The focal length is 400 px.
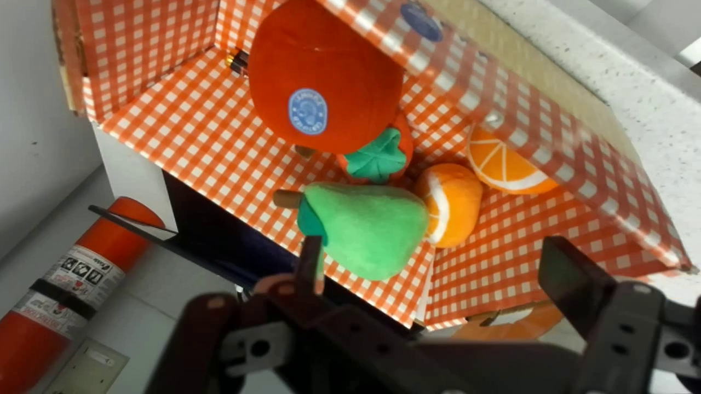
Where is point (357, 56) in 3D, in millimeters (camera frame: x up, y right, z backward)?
(68, 3, -193)

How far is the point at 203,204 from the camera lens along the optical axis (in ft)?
1.61

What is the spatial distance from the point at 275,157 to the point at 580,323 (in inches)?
8.38

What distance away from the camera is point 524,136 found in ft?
0.46

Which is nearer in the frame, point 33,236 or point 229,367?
point 229,367

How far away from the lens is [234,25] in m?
0.26

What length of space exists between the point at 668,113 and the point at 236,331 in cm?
23.0

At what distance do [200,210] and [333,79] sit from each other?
1.200 ft

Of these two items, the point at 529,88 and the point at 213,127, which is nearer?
the point at 529,88

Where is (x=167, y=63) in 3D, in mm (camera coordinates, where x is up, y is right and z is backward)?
(83, -114, -248)

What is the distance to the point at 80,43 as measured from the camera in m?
0.18

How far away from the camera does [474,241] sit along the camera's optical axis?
299 millimetres

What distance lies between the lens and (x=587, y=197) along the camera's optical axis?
14.5 cm

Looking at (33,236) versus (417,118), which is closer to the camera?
(417,118)

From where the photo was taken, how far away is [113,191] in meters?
0.64

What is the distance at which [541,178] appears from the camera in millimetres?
220

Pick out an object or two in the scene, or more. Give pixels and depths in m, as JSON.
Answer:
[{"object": "green pear", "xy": [367, 230], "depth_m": 0.252}]

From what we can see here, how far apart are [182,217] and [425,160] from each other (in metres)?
0.38
